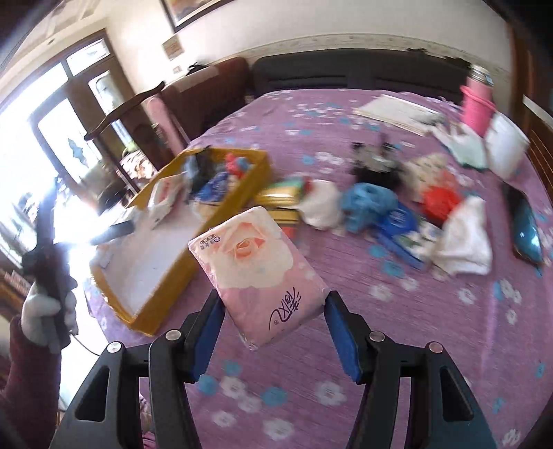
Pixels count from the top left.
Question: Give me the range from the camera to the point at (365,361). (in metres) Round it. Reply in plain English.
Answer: Relative to the camera, the point at (365,361) sits at a depth of 0.06 metres.

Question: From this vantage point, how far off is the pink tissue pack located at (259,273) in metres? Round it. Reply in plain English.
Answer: Relative to the camera, the pink tissue pack located at (259,273) sits at a depth of 0.11 metres.

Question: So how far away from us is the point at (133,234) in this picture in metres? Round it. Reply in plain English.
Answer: From where the picture was taken, the point at (133,234) is about 0.34 metres away.

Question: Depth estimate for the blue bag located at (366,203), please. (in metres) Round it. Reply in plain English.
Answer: The range from the camera to the blue bag located at (366,203) is 0.20 metres.

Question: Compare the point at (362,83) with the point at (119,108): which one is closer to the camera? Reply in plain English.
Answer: For the point at (362,83) versus the point at (119,108), closer to the camera is the point at (119,108).

